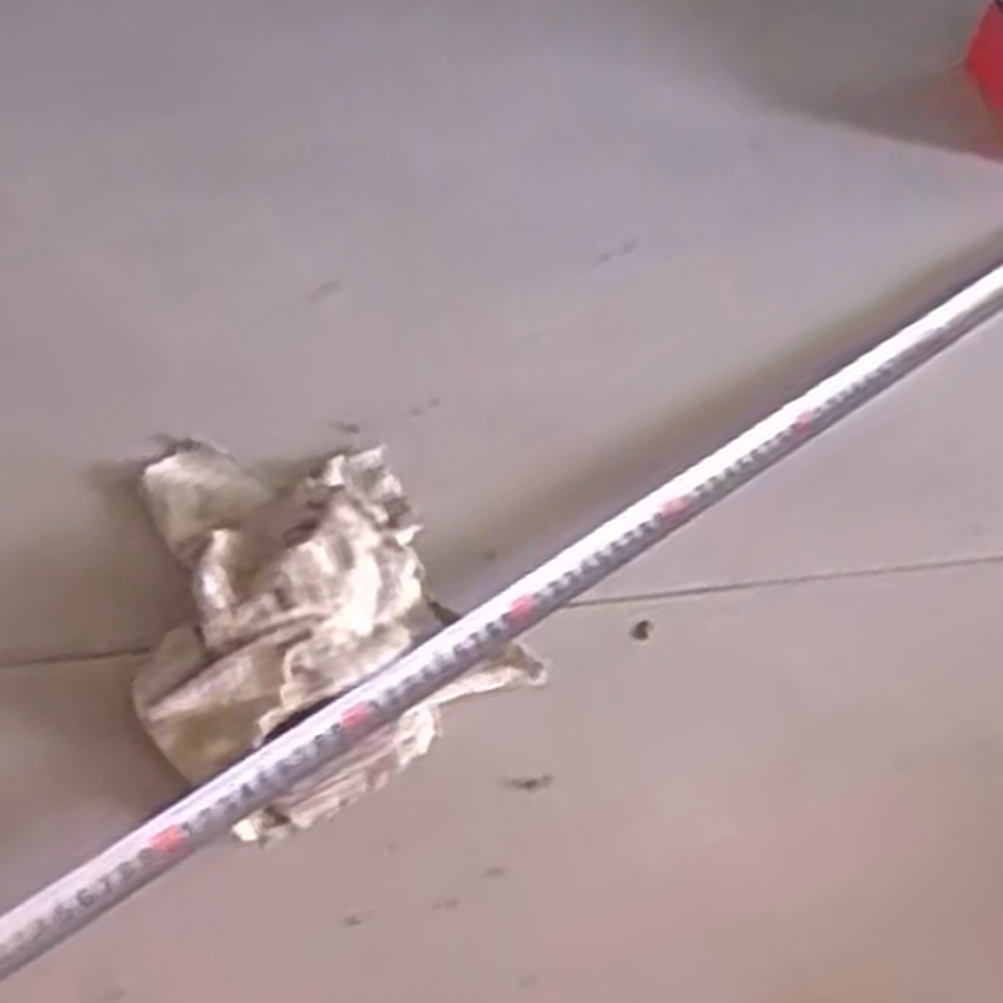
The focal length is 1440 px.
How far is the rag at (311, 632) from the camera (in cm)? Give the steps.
Edges: (164, 447), (386, 784)
Real size ≈ 18.6 cm
Apparent size = √((386 − 164)² + (784 − 447)²) = 404 px
Distance from the camera = focal length × real size / apparent size = 1440 × 18.6 / 404 = 66.3 cm
